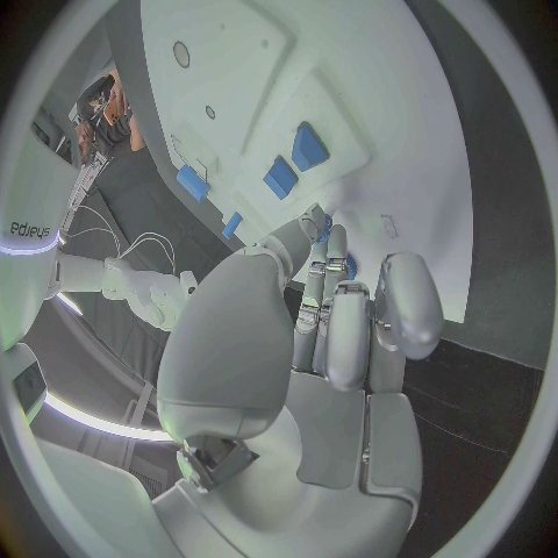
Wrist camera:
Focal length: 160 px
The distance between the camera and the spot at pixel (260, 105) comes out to 8.3 centimetres.
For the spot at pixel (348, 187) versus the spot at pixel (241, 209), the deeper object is the spot at pixel (241, 209).
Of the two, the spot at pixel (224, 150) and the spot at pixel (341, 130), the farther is the spot at pixel (224, 150).
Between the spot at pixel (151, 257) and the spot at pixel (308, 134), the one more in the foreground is the spot at pixel (308, 134).
